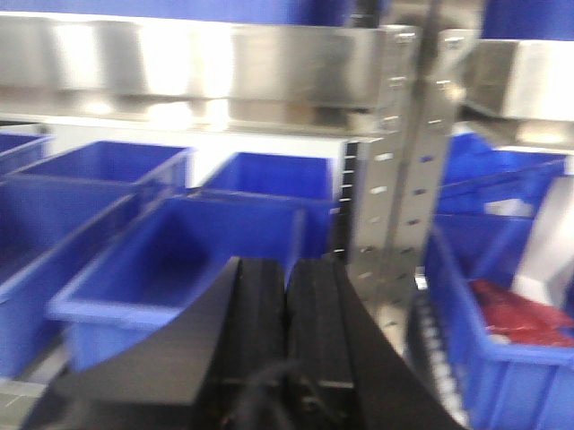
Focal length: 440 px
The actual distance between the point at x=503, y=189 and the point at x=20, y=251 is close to 46.7 inches.
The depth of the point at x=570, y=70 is 15.4 inches.
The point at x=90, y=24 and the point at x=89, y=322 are 17.3 inches apart.
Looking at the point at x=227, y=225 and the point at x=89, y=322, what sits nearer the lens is the point at x=89, y=322.
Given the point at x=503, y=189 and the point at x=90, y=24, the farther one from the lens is the point at x=503, y=189.
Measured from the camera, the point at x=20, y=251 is 43.6 inches away.
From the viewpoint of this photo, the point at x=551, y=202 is 39.4 inches away.
